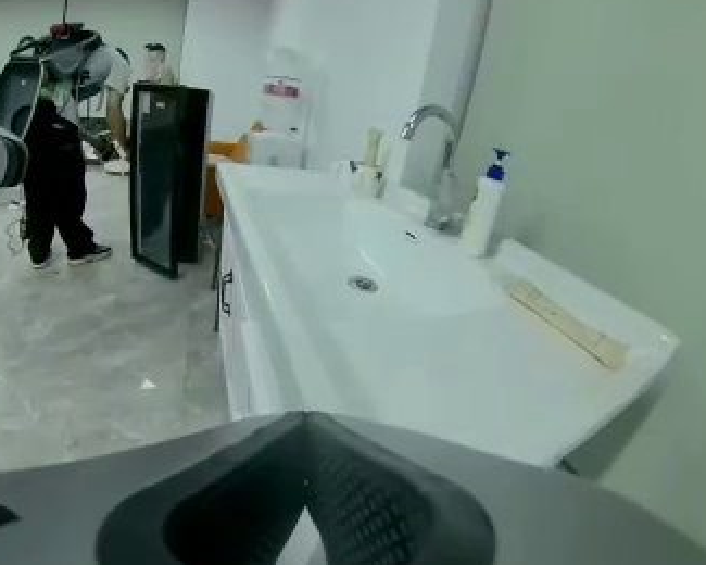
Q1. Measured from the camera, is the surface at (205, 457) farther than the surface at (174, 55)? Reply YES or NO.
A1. NO

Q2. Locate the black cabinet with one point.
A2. (170, 181)

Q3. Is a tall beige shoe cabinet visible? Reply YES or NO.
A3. NO

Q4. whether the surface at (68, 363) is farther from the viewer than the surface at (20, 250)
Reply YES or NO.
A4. NO

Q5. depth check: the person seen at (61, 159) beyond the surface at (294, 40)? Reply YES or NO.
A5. NO

